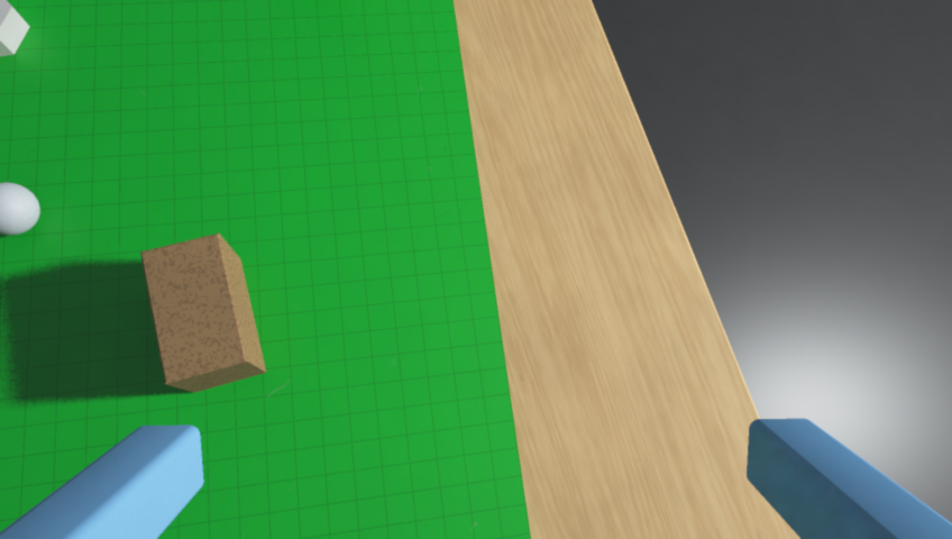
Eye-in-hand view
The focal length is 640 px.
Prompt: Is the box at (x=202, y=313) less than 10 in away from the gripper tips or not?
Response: yes

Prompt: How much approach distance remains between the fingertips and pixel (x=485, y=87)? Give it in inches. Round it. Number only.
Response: 11

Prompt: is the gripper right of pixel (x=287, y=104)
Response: yes

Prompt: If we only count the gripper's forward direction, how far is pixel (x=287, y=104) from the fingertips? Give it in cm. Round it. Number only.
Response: 26

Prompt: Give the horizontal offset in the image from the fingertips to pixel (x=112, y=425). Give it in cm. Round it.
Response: 17 left

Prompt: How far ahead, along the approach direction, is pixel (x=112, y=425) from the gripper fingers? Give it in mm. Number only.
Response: 184

